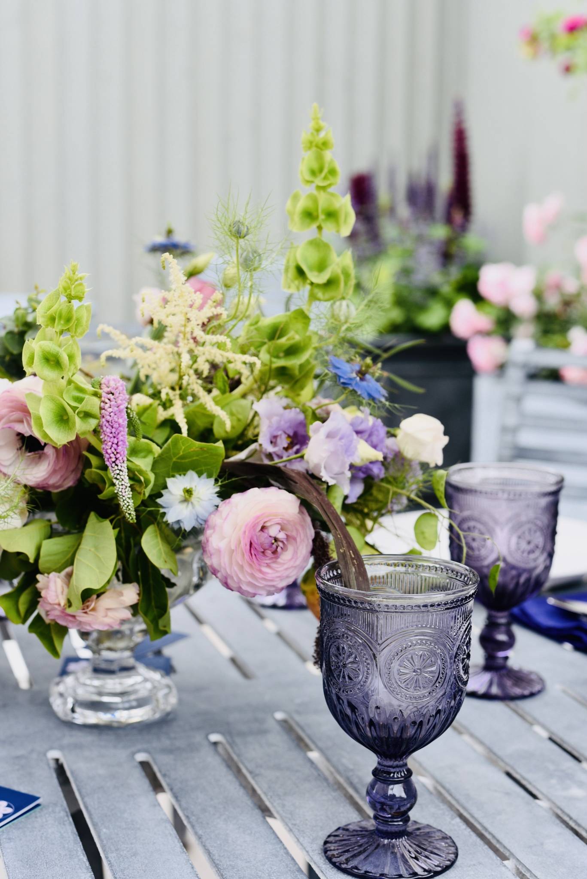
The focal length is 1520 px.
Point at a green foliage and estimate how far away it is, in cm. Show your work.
Pixel: (320, 218)
Endpoints: (315, 104), (320, 301)
Size in pixels = sqrt((320 - 315)^2 + (301 - 104)^2) = 197 px
Real size: about 12.8 cm
Distance from the camera = focal length * real size / size in pixels = 1520 * 12.8 / 197 = 98.8 cm
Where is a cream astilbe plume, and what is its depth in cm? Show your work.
Pixel: (180, 346)
Endpoints: (163, 255), (228, 429)
Size in pixels = sqrt((228 - 163)^2 + (429 - 255)^2) = 186 px
Real size: about 11.6 cm
Distance from the camera = focal length * real size / size in pixels = 1520 * 11.6 / 186 = 94.8 cm
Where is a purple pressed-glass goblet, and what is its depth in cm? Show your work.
Pixel: (519, 547)
Endpoints: (503, 465), (503, 697)
Size in pixels = 697 - 465 = 232 px
Real size: about 16.4 cm
Distance from the camera = focal length * real size / size in pixels = 1520 * 16.4 / 232 = 107.4 cm
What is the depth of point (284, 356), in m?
0.97
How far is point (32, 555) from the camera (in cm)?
92.6
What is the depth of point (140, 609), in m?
0.95
